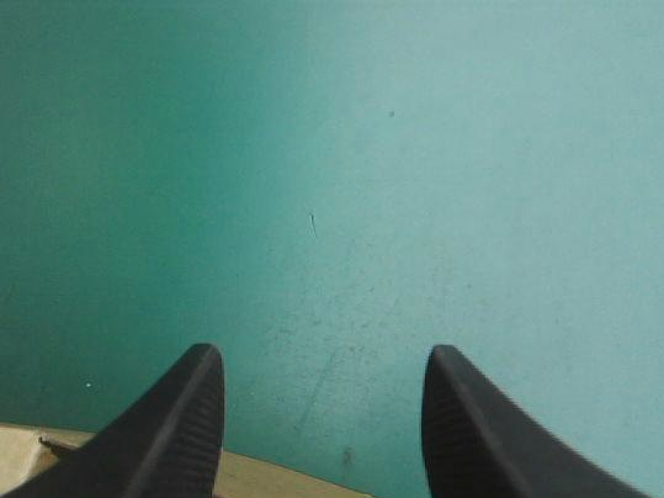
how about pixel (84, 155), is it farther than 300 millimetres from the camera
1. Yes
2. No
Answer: 1. Yes
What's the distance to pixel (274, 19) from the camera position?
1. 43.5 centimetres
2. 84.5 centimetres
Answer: 1. 43.5 centimetres
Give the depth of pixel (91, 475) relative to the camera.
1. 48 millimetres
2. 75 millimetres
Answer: 2. 75 millimetres
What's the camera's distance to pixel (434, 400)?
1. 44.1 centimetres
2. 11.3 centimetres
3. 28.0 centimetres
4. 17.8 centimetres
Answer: 2. 11.3 centimetres
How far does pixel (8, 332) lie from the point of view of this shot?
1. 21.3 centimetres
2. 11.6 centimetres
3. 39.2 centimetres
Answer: 3. 39.2 centimetres
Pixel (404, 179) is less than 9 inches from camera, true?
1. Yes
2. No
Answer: 2. No
